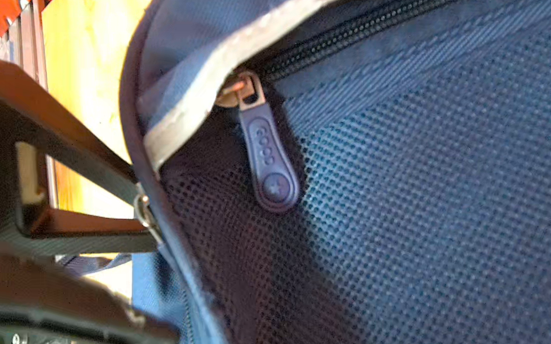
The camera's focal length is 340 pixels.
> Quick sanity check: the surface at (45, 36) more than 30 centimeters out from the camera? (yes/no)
yes
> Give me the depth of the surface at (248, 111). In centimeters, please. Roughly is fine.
The surface at (248, 111) sits about 10 centimeters away.
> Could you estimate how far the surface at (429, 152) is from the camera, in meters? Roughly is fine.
0.10 meters, roughly.
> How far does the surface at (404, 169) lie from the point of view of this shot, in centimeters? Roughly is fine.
The camera is 10 centimeters from the surface at (404, 169).
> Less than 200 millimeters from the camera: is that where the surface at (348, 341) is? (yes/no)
yes
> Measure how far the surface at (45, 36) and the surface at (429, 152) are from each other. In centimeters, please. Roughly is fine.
About 47 centimeters apart.
